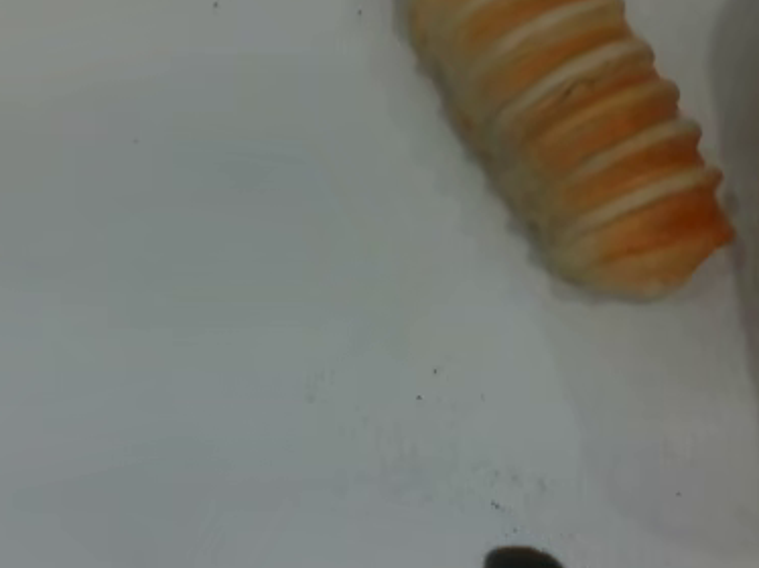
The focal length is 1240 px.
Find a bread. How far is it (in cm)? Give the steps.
Pixel: (557, 96)
Endpoints: (473, 151), (646, 45)
Apparent size = sqrt((646 - 473)^2 + (151 - 45)^2) = 203 px
Real size ≈ 6.5 cm
Distance = focal length * real size / apparent size = 1240 * 6.5 / 203 = 39.7 cm
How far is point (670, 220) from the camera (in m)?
0.386
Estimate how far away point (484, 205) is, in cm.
42.5
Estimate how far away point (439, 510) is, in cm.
39.8
